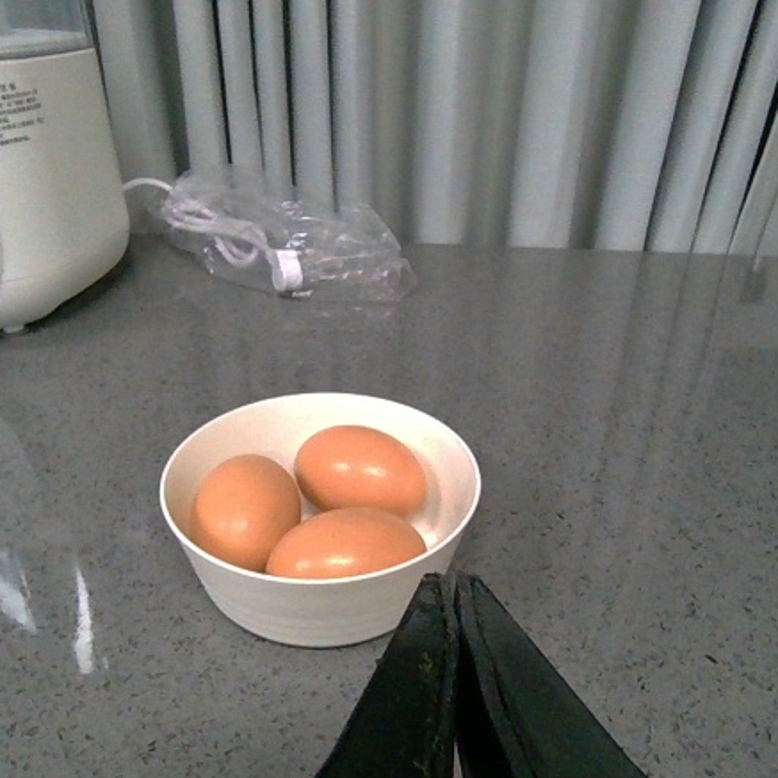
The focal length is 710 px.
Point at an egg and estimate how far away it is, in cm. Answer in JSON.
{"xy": [349, 463], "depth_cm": 28.9}
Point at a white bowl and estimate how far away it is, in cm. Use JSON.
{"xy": [301, 613], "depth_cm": 23.3}
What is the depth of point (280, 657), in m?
0.253
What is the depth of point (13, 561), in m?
0.293
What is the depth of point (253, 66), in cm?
59.9
